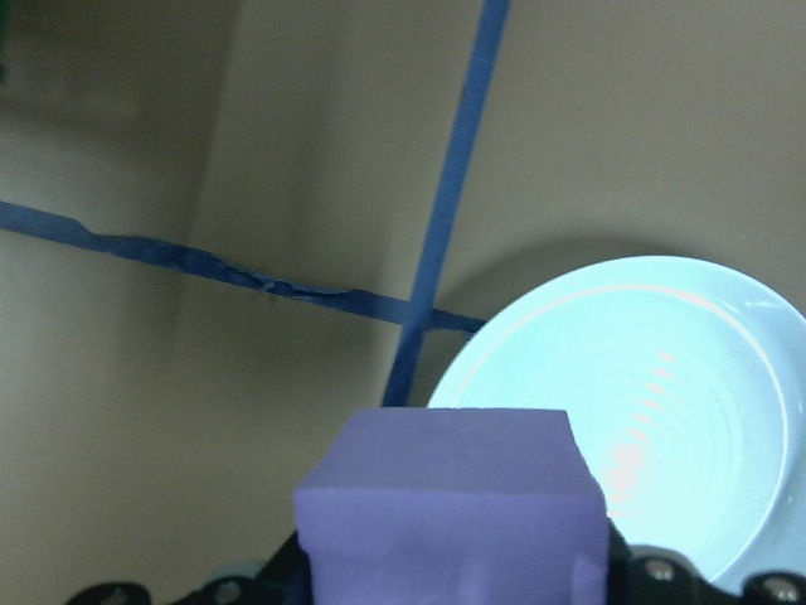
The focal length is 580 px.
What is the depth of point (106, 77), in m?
0.22
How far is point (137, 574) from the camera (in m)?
0.26
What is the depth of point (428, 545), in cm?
11.7
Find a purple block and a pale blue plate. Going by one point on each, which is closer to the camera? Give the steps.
Purple block: at (452, 512), depth ≈ 11.6 cm
Pale blue plate: at (642, 441), depth ≈ 25.9 cm
Comparison: 11.6 < 25.9
Answer: purple block
